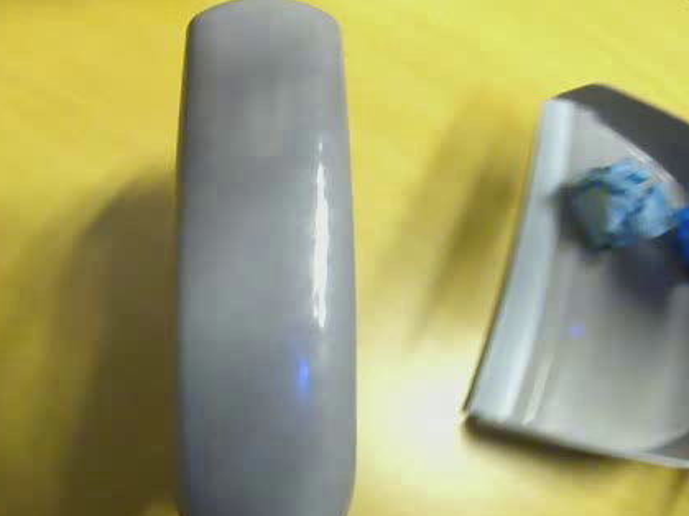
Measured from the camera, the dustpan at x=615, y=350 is 19.7 centimeters away.
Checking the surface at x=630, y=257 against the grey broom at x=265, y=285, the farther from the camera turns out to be the surface at x=630, y=257.
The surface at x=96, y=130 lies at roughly 18.1 centimeters from the camera.
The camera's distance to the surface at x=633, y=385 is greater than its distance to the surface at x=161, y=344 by 2.9 centimeters.
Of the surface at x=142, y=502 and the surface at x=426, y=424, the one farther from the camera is the surface at x=426, y=424.
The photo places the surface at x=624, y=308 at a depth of 20.4 centimeters.
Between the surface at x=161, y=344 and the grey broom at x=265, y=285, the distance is 9.3 centimeters.
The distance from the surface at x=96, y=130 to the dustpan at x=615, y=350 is 23.1 centimeters.
